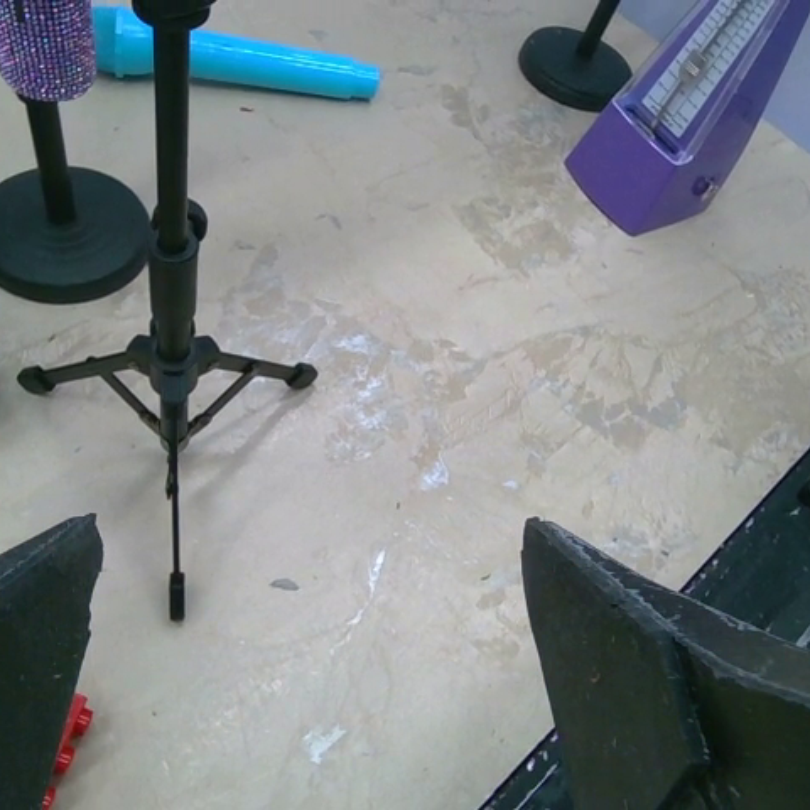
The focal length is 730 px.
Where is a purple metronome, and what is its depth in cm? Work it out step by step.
Location: (650, 164)
Edges: (648, 60), (749, 139)
Span in pixels = sqrt((749 - 648)^2 + (139 - 60)^2) = 128 px
Real span: about 10.2 cm
Depth = focal length * real span / span in pixels = 730 * 10.2 / 128 = 58.2 cm
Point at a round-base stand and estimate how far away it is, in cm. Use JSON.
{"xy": [68, 262], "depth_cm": 44.2}
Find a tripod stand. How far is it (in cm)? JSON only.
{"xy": [172, 355], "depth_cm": 31.8}
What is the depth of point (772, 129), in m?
0.71
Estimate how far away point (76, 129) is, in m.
0.53
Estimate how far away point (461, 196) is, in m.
0.57
